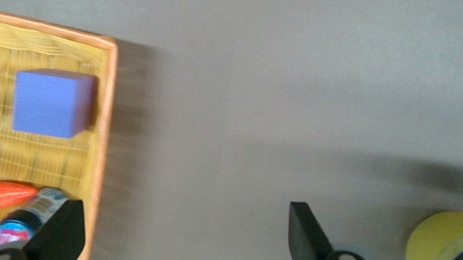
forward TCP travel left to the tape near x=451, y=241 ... 19.5 cm
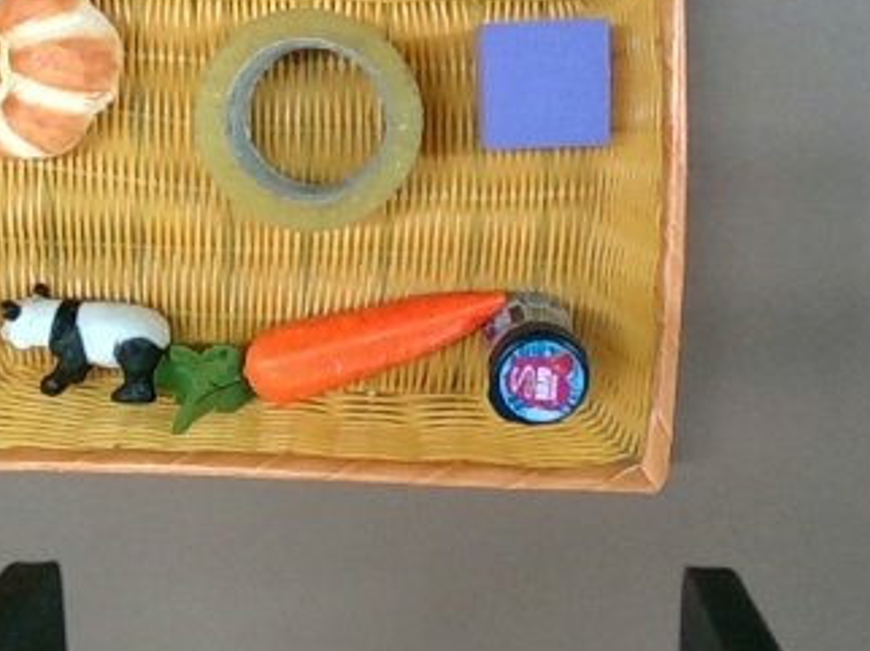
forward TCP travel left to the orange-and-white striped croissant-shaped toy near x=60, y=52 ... 35.8 cm
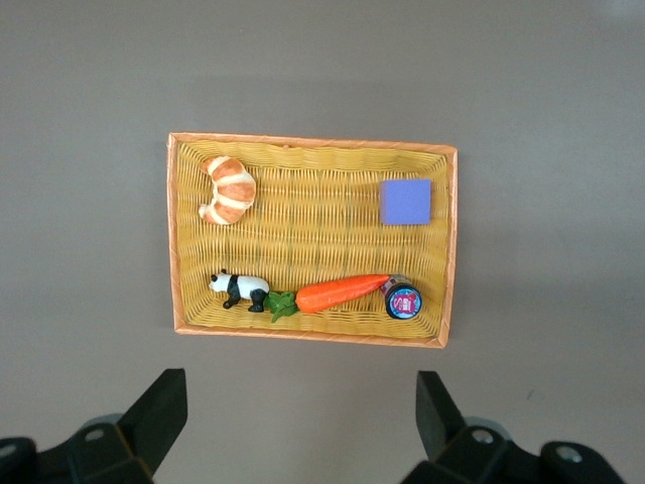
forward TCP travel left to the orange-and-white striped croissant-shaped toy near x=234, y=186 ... 39.2 cm
